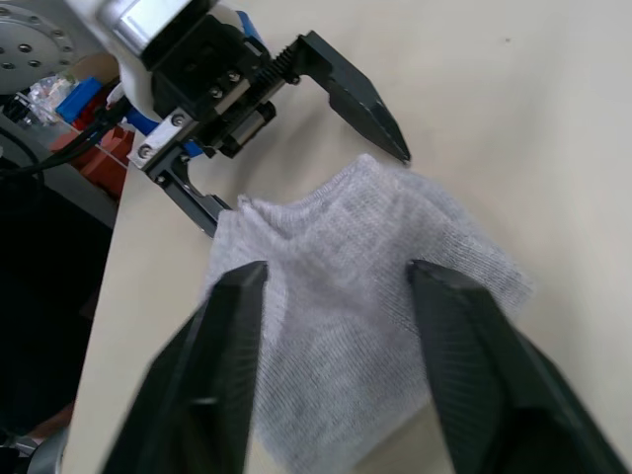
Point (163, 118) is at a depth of 0.172 m.
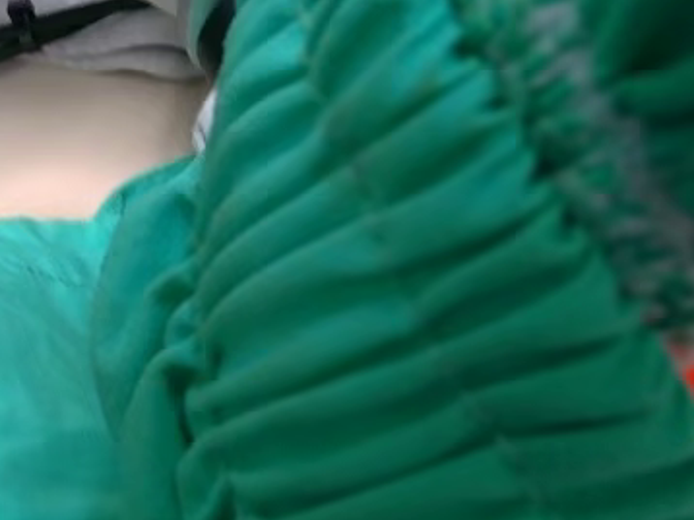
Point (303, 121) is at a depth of 0.063 m.
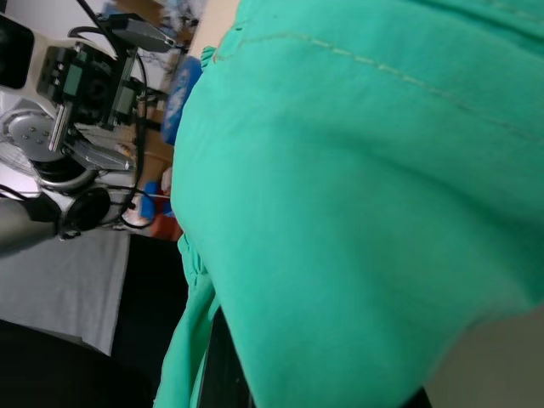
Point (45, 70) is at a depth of 0.243 m.
